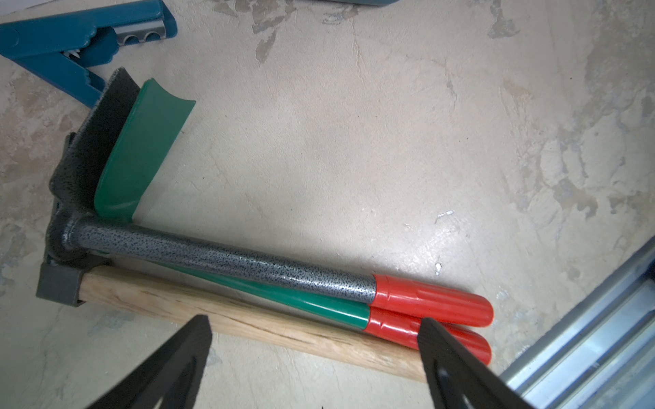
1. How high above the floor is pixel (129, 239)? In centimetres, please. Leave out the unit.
5.0
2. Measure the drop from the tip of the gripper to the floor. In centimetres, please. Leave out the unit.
12.1
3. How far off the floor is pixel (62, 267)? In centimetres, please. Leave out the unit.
3.1
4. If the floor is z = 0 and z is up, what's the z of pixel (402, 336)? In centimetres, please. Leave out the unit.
2.2
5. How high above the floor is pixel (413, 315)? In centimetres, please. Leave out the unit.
2.2
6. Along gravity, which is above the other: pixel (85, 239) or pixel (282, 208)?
pixel (85, 239)
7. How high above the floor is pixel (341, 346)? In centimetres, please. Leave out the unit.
1.7
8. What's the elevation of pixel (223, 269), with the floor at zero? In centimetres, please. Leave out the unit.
4.2
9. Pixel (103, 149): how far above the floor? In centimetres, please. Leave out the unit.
5.2
